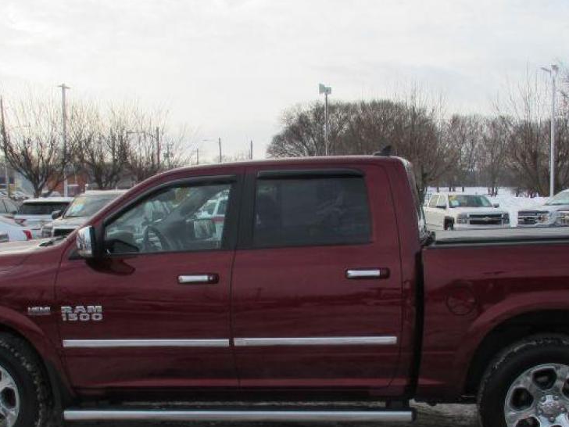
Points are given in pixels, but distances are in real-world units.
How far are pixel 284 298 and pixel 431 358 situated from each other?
94 cm

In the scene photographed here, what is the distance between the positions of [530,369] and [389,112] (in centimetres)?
4152

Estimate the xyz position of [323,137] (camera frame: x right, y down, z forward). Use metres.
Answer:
(3.24, -6.07, 60.37)

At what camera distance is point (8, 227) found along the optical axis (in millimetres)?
18129

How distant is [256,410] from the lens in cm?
429

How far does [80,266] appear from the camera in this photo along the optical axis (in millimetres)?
4649

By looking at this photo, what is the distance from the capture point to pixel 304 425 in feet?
17.3

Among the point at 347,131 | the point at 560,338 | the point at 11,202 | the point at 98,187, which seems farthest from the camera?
the point at 347,131

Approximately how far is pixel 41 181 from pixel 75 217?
24981mm

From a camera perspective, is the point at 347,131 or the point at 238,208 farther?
the point at 347,131

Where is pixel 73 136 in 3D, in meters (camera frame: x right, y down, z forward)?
(-11.04, -3.95, 39.93)

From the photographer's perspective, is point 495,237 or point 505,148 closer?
point 495,237

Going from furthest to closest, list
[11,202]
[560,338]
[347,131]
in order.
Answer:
[347,131] > [11,202] > [560,338]

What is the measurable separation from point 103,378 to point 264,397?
1.02 metres

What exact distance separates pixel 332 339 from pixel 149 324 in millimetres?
1120

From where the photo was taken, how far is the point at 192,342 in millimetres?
4446

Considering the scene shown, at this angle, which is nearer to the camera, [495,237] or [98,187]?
[495,237]

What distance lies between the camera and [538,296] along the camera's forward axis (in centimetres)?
414

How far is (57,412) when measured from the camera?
470 cm

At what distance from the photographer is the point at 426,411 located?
18.4ft

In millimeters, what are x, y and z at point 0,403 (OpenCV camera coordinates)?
(-1821, 1226, 4747)

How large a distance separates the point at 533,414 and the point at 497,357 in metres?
0.39

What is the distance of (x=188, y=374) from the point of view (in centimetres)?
449
